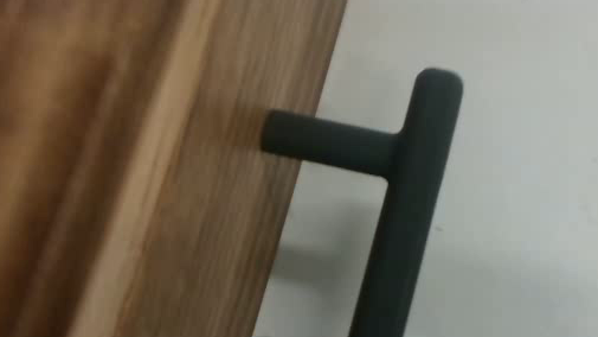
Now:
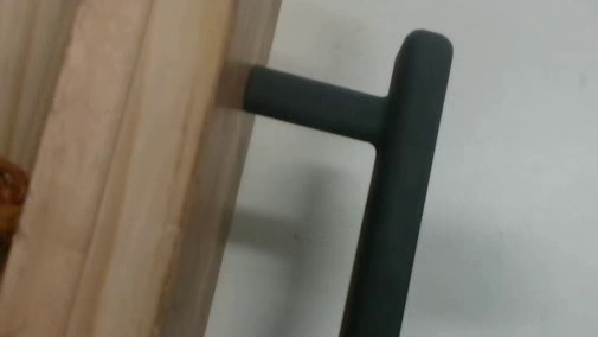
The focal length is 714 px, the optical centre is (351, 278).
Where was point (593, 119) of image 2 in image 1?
out of view
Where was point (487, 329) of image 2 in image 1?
out of view
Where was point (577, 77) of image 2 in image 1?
out of view
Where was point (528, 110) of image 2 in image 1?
out of view
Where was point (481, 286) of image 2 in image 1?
out of view
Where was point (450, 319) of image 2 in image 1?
out of view
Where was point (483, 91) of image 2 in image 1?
out of view
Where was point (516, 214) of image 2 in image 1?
out of view
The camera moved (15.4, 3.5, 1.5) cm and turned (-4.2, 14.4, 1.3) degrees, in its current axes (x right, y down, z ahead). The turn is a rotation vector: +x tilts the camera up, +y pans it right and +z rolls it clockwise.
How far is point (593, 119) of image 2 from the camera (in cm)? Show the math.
Match in image 1: out of view, so can't triangulate
Depth by eye ≈ 28.8 cm
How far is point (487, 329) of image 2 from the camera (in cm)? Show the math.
Match in image 1: out of view, so can't triangulate
Depth by eye ≈ 27.2 cm
